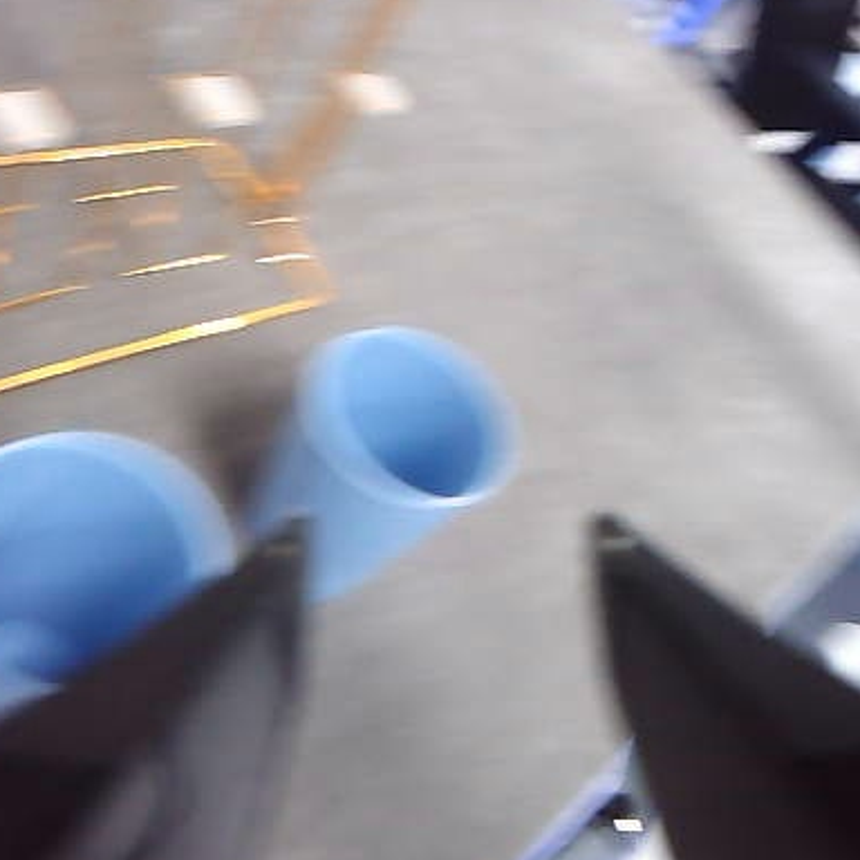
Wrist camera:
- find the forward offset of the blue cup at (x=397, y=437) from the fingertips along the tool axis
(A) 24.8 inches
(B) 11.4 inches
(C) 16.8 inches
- (B)
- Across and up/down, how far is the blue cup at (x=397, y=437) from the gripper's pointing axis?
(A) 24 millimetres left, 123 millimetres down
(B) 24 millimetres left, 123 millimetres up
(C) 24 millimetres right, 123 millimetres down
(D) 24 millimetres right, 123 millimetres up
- (A)
